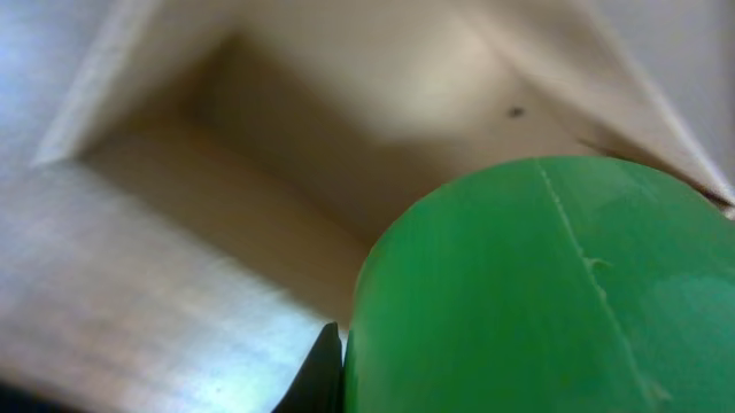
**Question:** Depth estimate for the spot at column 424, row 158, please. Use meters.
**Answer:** About 0.221 m.

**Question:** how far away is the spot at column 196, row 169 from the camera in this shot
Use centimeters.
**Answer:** About 21.5 cm.

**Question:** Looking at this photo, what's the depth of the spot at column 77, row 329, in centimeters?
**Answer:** About 25.9 cm.

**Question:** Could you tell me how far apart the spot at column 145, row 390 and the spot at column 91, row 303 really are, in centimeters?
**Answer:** About 8.8 cm.

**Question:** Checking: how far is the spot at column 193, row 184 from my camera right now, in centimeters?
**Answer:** About 21.9 cm.

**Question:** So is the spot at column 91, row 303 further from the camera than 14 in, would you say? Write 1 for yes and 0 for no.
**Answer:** 0

